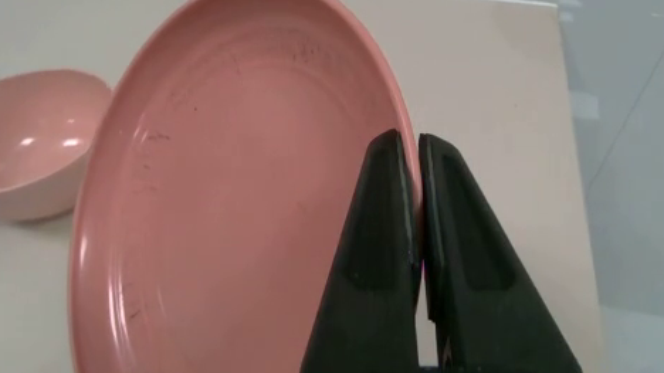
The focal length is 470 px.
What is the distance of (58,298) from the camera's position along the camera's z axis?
1.202 ft

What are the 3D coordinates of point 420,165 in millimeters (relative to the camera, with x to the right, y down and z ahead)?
(20, -5, 103)

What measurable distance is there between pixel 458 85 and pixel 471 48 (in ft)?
0.249

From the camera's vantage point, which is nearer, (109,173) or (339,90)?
(339,90)

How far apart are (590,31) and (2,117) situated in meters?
0.703

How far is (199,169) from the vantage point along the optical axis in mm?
183

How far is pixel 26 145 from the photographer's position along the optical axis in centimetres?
44.2

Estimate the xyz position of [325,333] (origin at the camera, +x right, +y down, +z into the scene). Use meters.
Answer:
(-0.001, 0.022, 0.072)

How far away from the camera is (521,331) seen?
0.231 feet

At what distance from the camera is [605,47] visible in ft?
2.068

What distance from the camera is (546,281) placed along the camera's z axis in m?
0.358

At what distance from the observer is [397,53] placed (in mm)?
567

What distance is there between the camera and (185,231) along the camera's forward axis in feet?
0.606

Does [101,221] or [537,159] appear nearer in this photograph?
[101,221]

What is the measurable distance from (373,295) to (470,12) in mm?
617

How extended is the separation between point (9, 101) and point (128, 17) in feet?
0.911

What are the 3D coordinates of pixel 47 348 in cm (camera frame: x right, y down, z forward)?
(-19.3, 11.0, 34.2)

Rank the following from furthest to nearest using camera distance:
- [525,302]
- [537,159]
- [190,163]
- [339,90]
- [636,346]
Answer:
[636,346], [537,159], [190,163], [339,90], [525,302]

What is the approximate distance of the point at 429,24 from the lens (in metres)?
0.602

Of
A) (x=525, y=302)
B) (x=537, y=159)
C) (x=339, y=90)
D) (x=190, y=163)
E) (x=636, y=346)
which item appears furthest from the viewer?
(x=636, y=346)

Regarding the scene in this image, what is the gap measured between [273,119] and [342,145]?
0.034 metres

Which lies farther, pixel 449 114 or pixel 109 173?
pixel 449 114

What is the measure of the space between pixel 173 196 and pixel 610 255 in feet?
3.498
